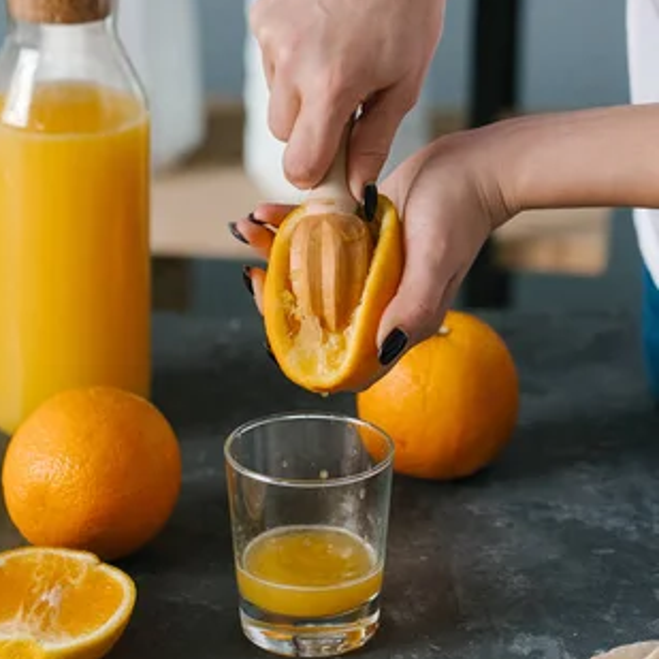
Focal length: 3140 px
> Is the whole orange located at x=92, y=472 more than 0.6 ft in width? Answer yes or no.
no
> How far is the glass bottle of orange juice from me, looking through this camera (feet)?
approximately 5.0 ft
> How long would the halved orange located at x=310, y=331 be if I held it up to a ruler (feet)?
approximately 0.3 ft
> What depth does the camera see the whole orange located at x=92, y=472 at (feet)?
approximately 4.6 ft
